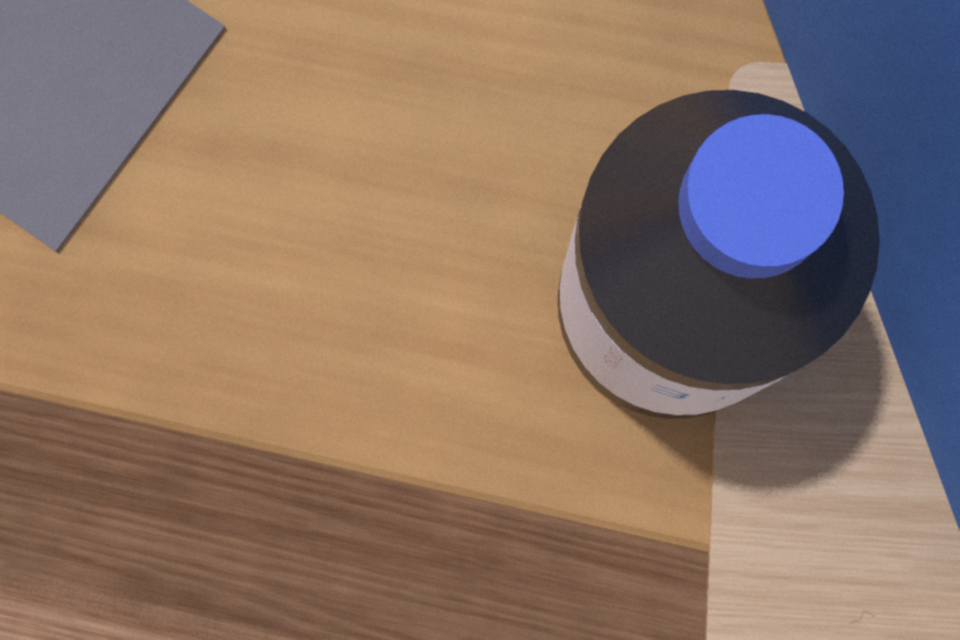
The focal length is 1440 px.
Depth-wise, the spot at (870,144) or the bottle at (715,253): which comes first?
the bottle at (715,253)
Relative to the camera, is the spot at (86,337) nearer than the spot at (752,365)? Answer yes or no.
no
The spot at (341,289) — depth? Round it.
approximately 41 centimetres
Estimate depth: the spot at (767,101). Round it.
approximately 32 centimetres
